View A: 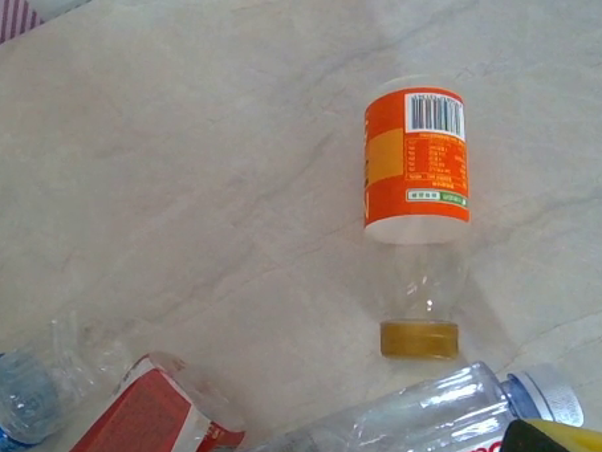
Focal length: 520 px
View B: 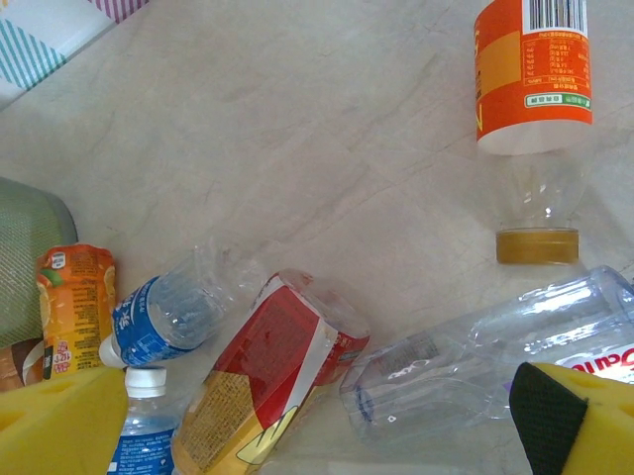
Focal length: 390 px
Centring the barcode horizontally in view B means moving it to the left.
